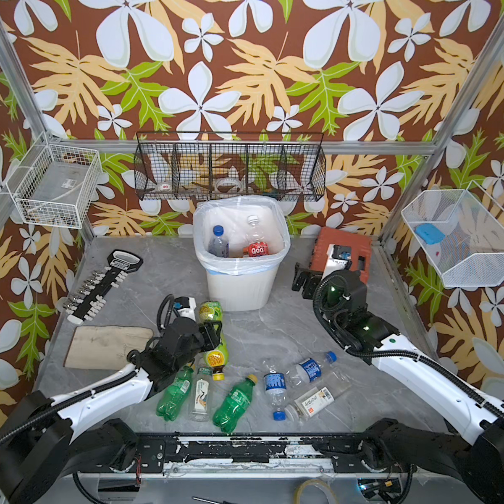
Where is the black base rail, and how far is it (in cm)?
(166, 454), 76.3 cm
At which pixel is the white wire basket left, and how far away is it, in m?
(53, 185), 0.865 m
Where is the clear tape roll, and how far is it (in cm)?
(227, 183), 99.7 cm
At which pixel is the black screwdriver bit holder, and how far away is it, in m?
(81, 308), 1.014 m
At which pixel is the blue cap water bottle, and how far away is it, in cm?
(309, 370), 84.3 cm
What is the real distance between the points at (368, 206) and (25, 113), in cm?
114.6
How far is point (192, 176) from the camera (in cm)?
101.3
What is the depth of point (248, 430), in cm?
80.0
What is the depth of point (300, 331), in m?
0.976
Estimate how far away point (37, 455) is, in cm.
41.2
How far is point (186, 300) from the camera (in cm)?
76.6
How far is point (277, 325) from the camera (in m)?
0.987
